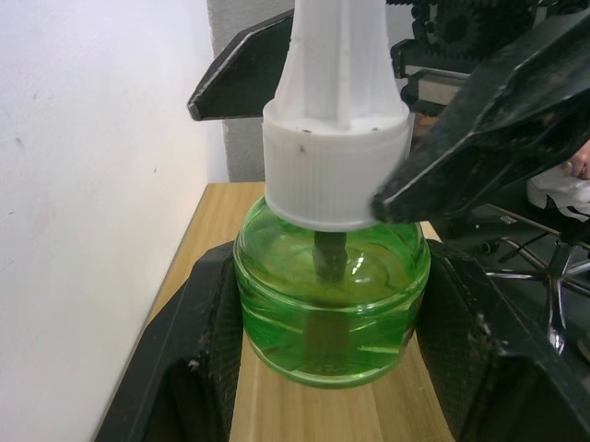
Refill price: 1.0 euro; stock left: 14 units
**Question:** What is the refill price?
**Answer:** The refill price is 1.0 euro.

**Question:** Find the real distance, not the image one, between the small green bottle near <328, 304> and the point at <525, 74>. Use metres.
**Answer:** 0.052 m.

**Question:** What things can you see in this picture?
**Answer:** There is a bottle of green liquid with a white top, black gripper fingers, a wood-look surface, a white wall, a metal chair or stand base, and part of a white shoe.

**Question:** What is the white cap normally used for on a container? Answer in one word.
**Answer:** Closing

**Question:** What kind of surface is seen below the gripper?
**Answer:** It is a light brown surface with a wood-grain look, next to a white wall.

